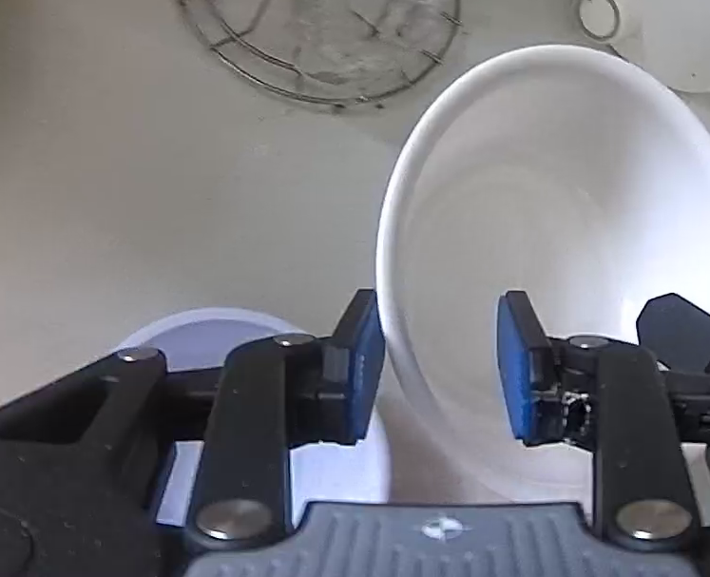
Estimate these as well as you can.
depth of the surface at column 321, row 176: 0.350 m
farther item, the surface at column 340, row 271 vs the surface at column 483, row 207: the surface at column 340, row 271
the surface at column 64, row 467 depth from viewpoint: 0.072 m
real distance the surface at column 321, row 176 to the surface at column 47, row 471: 0.290 m
